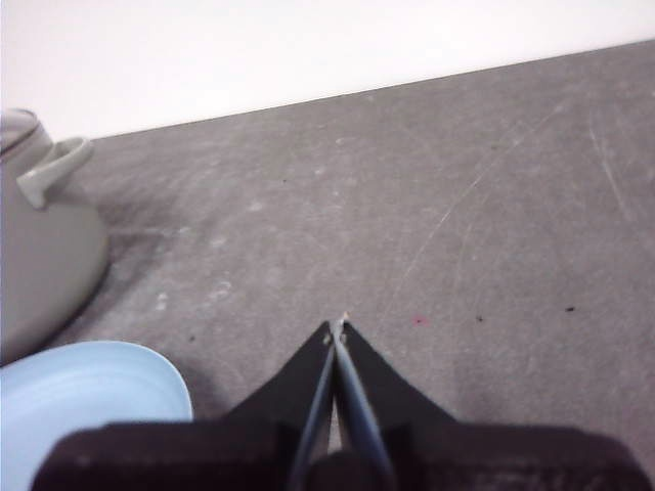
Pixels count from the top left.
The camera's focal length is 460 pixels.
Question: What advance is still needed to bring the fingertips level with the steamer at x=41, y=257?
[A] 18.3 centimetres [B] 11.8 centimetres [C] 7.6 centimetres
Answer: [A]

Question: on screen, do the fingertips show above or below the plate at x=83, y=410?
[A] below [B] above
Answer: [B]

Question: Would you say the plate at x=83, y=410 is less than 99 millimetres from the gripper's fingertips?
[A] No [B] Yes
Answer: [A]

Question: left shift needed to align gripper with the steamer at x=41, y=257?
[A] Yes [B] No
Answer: [A]

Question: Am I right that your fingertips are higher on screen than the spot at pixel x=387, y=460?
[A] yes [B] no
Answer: [A]

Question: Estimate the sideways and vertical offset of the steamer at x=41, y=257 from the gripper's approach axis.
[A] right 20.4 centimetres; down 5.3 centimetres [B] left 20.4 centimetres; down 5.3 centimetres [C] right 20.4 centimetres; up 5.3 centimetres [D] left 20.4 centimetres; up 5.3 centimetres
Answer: [B]

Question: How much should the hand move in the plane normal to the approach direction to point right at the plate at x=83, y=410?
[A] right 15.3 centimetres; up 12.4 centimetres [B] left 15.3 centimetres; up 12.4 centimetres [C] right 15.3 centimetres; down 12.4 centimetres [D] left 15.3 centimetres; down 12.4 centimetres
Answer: [D]

